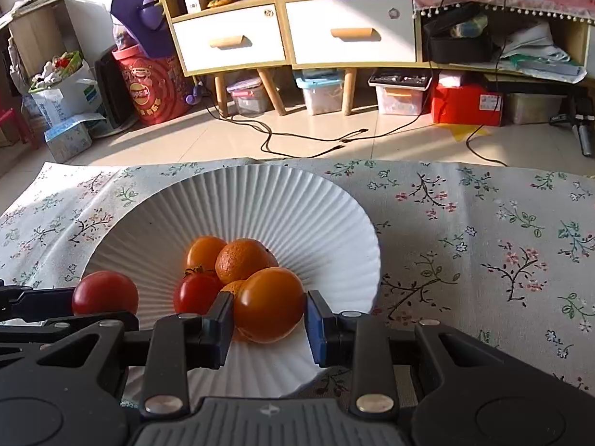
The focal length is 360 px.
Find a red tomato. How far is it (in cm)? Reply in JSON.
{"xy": [101, 292], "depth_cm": 17.6}
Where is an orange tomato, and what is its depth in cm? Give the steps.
Pixel: (270, 303)
Edge pixels: (241, 333), (297, 277)
Apparent size = √((297 - 241)² + (333 - 277)²) = 79 px
Real size ≈ 3.2 cm
Depth = focal length × real size / apparent size = 360 × 3.2 / 79 = 14.6 cm
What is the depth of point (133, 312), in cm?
18.4
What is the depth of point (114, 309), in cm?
17.3
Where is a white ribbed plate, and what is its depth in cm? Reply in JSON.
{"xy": [318, 231], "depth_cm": 24.8}
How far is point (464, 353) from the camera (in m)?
0.07
